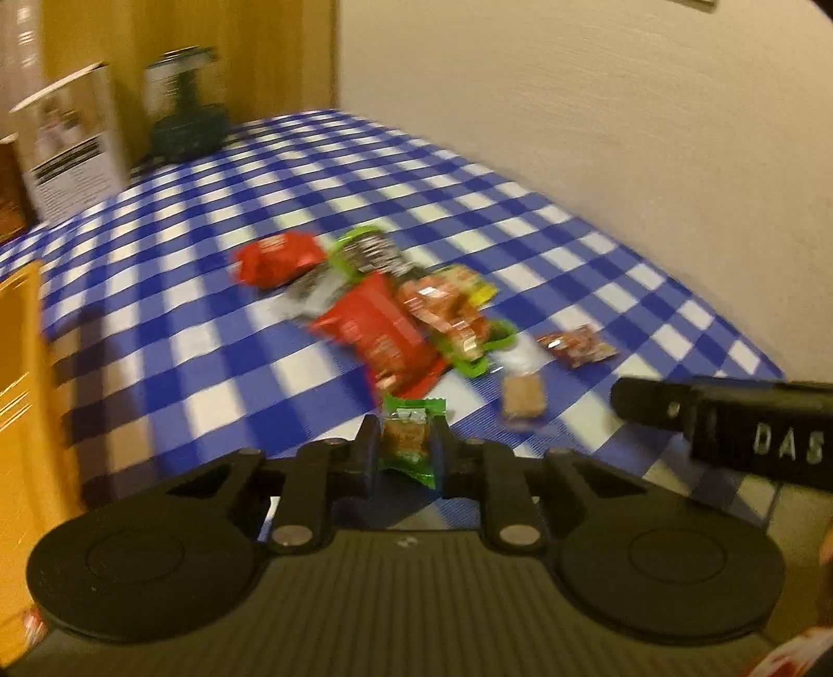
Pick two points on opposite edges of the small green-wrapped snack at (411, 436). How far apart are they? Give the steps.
Physical span: about 3.0 cm
Edges: (409, 475), (414, 400)
Span in pixels = sqrt((414 - 409)^2 + (475 - 400)^2) = 75 px
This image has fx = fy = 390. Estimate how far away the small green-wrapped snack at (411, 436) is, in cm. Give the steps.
Depth = focal length * physical span / span in pixels = 390 * 3.0 / 75 = 15.6 cm
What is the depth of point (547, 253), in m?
0.30
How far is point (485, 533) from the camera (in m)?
0.06
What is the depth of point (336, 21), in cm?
52.8
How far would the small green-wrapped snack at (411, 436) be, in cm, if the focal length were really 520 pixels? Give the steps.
Depth = focal length * physical span / span in pixels = 520 * 3.0 / 75 = 20.8 cm
